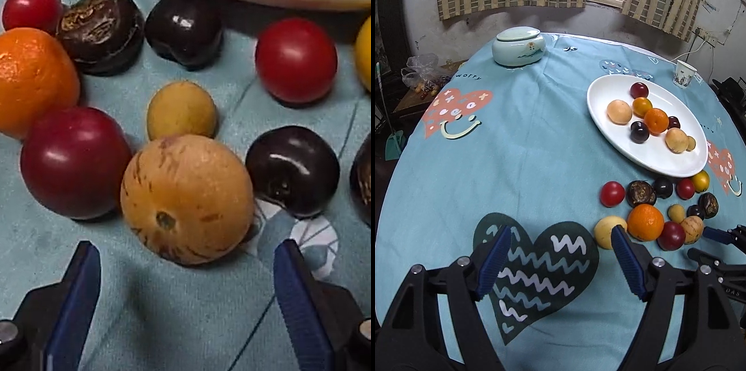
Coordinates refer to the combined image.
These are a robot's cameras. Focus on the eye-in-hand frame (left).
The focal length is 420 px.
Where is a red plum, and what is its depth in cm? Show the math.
Position in the image: (76, 162)
Edges: (60, 215), (89, 107)
Span in pixels = √((89 − 60)² + (215 − 107)²) = 112 px
Actual span ≈ 3.8 cm
Distance = focal length × actual span / span in pixels = 420 × 3.8 / 112 = 14.2 cm
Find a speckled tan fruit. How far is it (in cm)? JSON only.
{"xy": [187, 199], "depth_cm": 11.5}
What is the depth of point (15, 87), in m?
0.145
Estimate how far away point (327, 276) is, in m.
0.129
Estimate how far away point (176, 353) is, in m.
0.126
